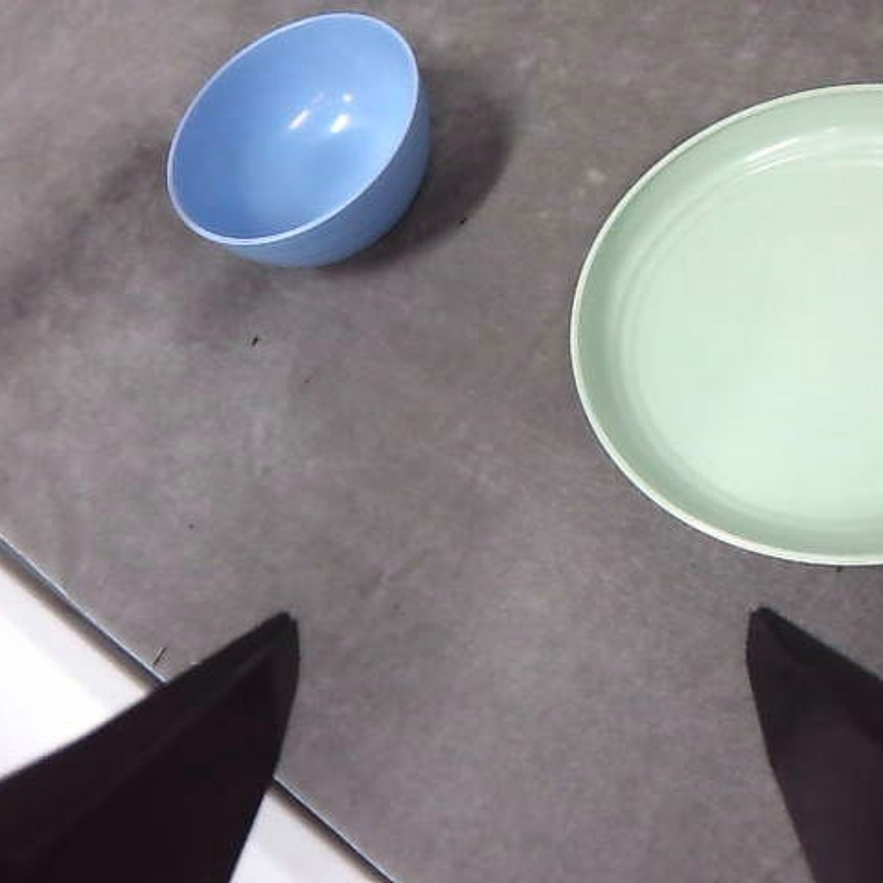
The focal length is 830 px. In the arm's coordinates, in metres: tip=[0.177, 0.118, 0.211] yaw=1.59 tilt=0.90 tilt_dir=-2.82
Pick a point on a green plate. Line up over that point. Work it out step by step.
Green plate: pixel (836, 332)
Spot straight below the gripper: (719, 768)
Offset right in the image ~ 0.063 m
Offset up in the image ~ 0.158 m
Image right, in the arm's axes = (cos(yaw), sin(yaw)) = (cos(1.59), sin(1.59)) = (-0.019, 1.000)
Image up, in the arm's axes = (-sin(yaw), cos(yaw)) = (-1.000, -0.019)
Move = offset right * image right + offset up * image up = 0.063 * (-0.019, 1.000) + 0.158 * (-1.000, -0.019) = (-0.159, 0.060) m
Target = tip + move = (0.177, 0.118) + (-0.159, 0.060) = (0.018, 0.178) m
Distance to move = sqrt((-0.159)**2 + 0.060**2) = 0.170 m
Lined up to begin with (within 0.02 m)? 0.170 >= 0.02, so no
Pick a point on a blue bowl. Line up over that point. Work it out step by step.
Blue bowl: pixel (300, 146)
Spot straight below the gripper: (719, 768)
Offset right in the image ~ -0.189 m
Offset up in the image ~ 0.320 m
Image right, in the arm's axes = (cos(yaw), sin(yaw)) = (cos(1.59), sin(1.59)) = (-0.019, 1.000)
Image up, in the arm's axes = (-sin(yaw), cos(yaw)) = (-1.000, -0.019)
Move = offset right * image right + offset up * image up = -0.189 * (-0.019, 1.000) + 0.320 * (-1.000, -0.019) = (-0.316, -0.195) m
Target = tip + move = (0.177, 0.118) + (-0.316, -0.195) = (-0.139, -0.077) m
Distance to move = sqrt((-0.316)**2 + (-0.195)**2) = 0.371 m
Lined up to begin with (within 0.02 m)? 0.371 >= 0.02, so no
